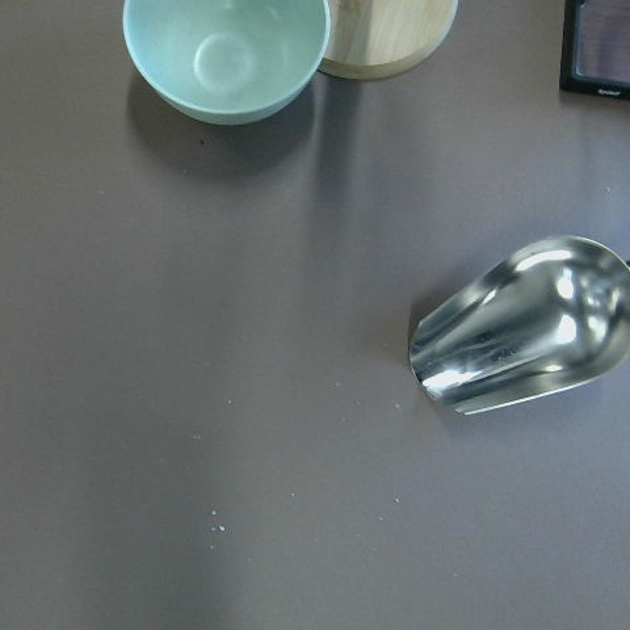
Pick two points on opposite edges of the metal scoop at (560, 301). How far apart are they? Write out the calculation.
True span ≈ 9.7 cm
Opposite edges: (541, 242), (587, 381)
Span in pixels = √((587 - 541)² + (381 - 242)²) = 146 px
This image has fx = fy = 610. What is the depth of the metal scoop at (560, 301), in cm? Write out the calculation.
Depth = focal length · true span / span in pixels = 610 · 9.7 / 146 = 40.5 cm
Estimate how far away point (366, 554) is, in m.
0.404
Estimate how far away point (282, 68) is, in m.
0.434
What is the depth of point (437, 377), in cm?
41.2
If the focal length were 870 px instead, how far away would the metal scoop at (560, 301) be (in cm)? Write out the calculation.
Depth = focal length · true span / span in pixels = 870 · 9.7 / 146 = 57.8 cm
